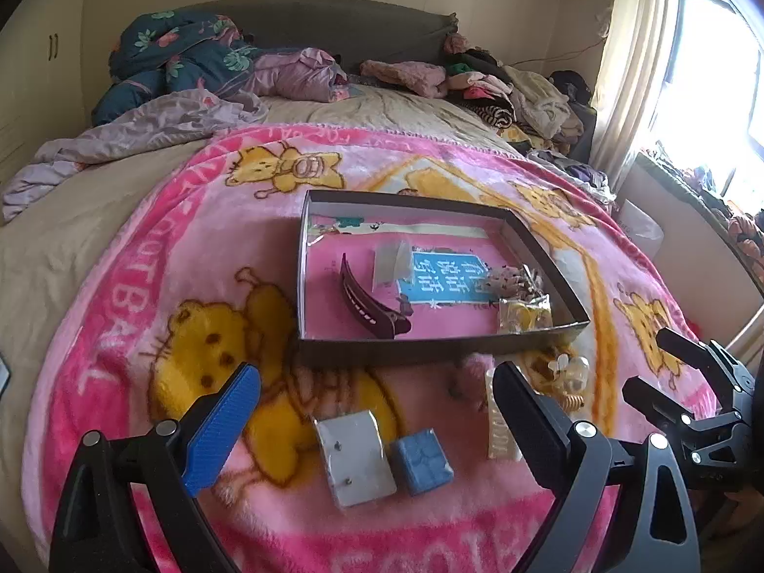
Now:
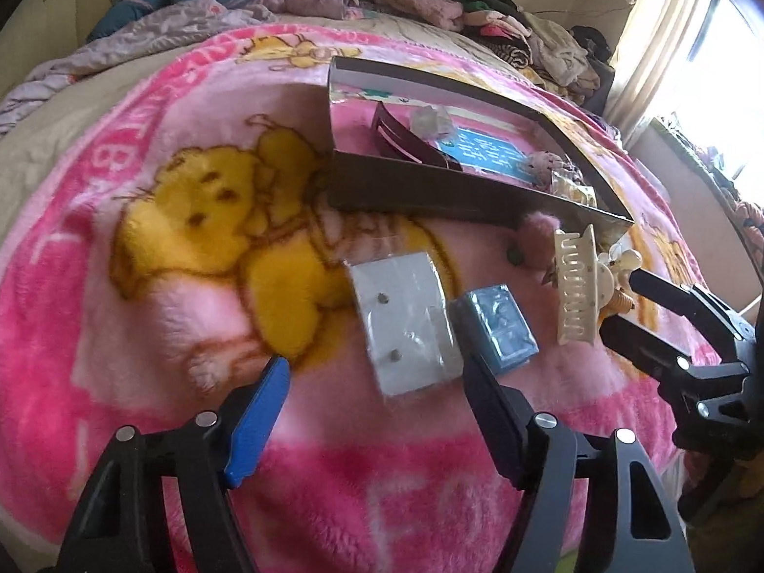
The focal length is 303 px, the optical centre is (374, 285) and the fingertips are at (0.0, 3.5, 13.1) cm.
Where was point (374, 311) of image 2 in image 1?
[332, 454]
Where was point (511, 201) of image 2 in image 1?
[450, 349]
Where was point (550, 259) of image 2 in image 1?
[483, 394]
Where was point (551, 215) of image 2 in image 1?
[487, 353]
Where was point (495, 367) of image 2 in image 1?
[415, 491]
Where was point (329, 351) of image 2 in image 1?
[305, 477]
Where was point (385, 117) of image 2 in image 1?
[348, 275]
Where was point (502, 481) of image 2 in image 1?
[431, 558]
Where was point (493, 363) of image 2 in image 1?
[413, 489]
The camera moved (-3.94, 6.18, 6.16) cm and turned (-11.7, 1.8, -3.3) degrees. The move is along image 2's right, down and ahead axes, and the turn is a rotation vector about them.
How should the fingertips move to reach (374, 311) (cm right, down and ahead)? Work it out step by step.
In image 1: (332, 454)
Lens distortion: too large to triangulate
Depth ≈ 13.4 cm
Right of the camera = (x − centre x) × depth ÷ focal length = (374 − 374) × 13.4 ÷ 303 = 0.0 cm
Down from the camera = (y − centre y) × depth ÷ focal length = (311 − 285) × 13.4 ÷ 303 = 1.1 cm
From the fingertips = (right, down, depth) − fingertips = (0.0, 1.1, 13.4) − (0.0, 3.5, 13.1) = (0.0, -2.4, 0.3) cm
Between the fingers? no
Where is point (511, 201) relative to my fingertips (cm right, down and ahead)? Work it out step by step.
In image 1: (450, 349)
Lens distortion: too large to triangulate
Depth ≈ 18.3 cm
Right of the camera ≈ 9.2 cm
Down from the camera ≈ -5.7 cm
From the fingertips = (right, down, depth) − fingertips = (9.2, -5.7, 18.3) − (0.0, 3.5, 13.1) = (9.2, -9.2, 5.2) cm
Between the fingers? no
